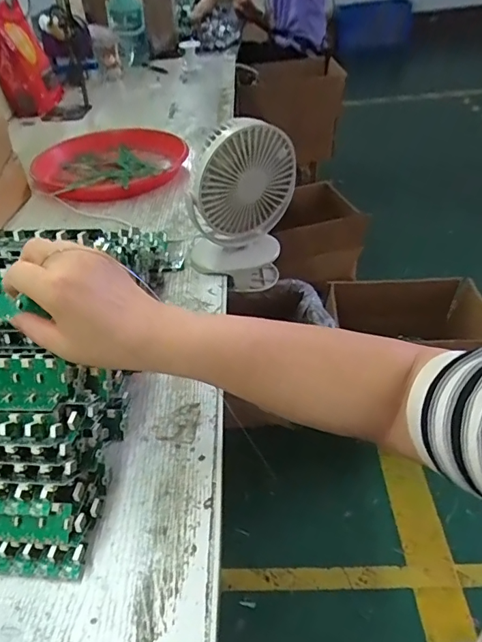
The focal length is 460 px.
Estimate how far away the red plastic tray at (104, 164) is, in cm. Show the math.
Edge pixels: (30, 176), (188, 156)
Real size ≈ 31.3 cm
Apparent size = √((188 - 30)² + (176 - 156)²) = 159 px
Depth = focal length × real size / apparent size = 460 × 31.3 / 159 = 90.6 cm
